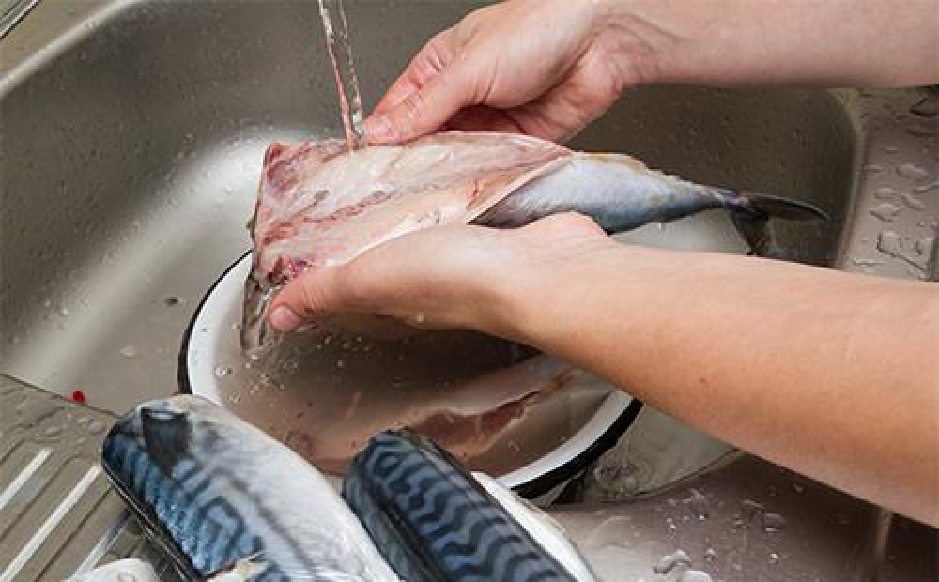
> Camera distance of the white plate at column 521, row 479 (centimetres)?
77.2
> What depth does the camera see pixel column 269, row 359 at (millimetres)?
859
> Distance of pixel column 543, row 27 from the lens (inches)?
34.2
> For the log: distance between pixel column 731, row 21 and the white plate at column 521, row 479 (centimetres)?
25.6
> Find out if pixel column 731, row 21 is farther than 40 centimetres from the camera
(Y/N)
Y.
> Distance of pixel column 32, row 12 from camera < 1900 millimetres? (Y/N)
Y.
